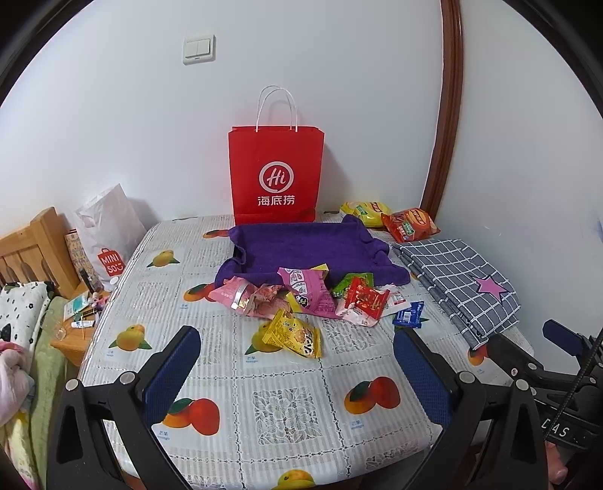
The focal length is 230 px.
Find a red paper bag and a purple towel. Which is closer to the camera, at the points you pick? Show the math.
Red paper bag: pixel (275, 162), depth ≈ 51.9 cm
Purple towel: pixel (344, 245), depth ≈ 57.8 cm
Depths: 51.9 < 57.8
Closer to the camera: red paper bag
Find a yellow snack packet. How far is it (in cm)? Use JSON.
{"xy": [285, 330], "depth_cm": 31.3}
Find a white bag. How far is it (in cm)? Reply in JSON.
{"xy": [109, 228], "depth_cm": 48.3}
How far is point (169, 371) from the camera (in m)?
0.073
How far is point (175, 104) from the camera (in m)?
0.464
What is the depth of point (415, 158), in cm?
69.5
